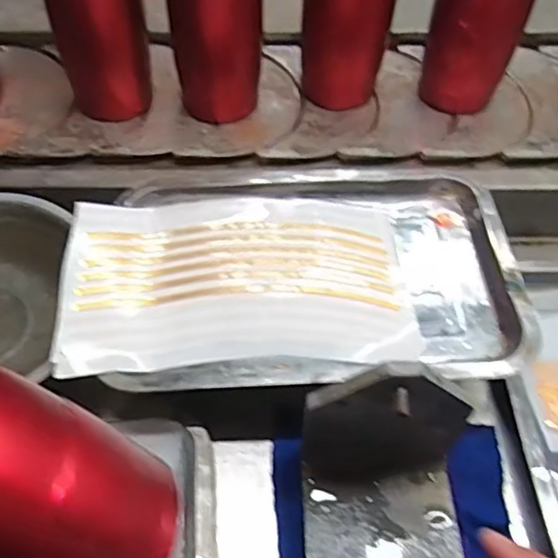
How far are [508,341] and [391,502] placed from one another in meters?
0.136

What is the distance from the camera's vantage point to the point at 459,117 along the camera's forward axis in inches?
24.02

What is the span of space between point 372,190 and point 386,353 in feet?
0.523

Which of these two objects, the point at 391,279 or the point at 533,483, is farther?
the point at 391,279

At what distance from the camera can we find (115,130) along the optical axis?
58.0 centimetres

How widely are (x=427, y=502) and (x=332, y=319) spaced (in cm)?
14.2

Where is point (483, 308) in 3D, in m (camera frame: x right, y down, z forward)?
(0.147, 0.023, 0.429)

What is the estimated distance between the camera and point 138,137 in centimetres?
57.2

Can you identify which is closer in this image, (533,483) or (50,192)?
(533,483)

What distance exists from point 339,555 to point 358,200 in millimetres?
280

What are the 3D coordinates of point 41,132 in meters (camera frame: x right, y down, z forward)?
(-0.227, -0.138, 0.576)

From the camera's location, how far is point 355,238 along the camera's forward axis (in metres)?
0.478

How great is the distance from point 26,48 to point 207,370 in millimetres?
465

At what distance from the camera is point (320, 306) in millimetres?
436

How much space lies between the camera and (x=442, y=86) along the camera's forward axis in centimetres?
58.9

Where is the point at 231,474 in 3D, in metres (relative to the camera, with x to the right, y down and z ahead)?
(-0.034, 0.138, 0.402)

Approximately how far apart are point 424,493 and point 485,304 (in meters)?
0.143

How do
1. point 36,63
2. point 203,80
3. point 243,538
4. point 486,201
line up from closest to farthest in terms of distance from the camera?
point 243,538 → point 486,201 → point 203,80 → point 36,63

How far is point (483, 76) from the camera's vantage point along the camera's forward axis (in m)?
0.576

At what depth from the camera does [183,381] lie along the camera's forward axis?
0.379 metres

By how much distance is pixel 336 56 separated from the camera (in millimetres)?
580

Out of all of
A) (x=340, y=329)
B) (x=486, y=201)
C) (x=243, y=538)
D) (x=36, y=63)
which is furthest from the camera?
(x=36, y=63)

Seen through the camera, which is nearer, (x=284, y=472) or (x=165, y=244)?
(x=284, y=472)
